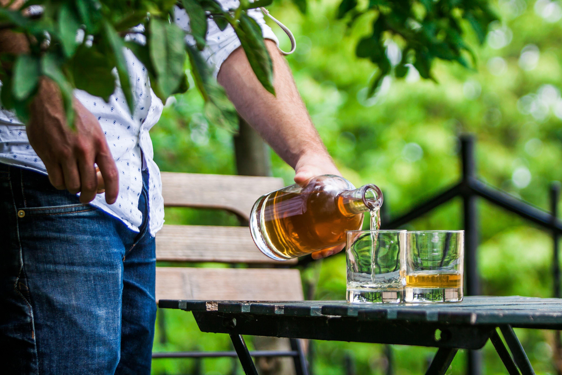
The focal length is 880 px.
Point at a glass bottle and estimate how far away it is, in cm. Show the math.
Pixel: (310, 216)
Opposite edges: (252, 235), (381, 193)
Size in the image = √((381 − 252)² + (235 − 193)²) = 136 px
True size ≈ 19.4 cm
Depth = focal length × true size ÷ size in the image = 880 × 19.4 ÷ 136 = 125.5 cm
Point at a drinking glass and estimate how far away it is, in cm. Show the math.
Pixel: (375, 266)
Opposite edges: (374, 302), (377, 230)
Size in the image = √((377 − 374)² + (302 − 230)²) = 72 px
True size ≈ 9.3 cm
Depth = focal length × true size ÷ size in the image = 880 × 9.3 ÷ 72 = 113.7 cm
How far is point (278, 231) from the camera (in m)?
1.295
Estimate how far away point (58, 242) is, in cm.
114.8
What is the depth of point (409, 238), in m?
1.151
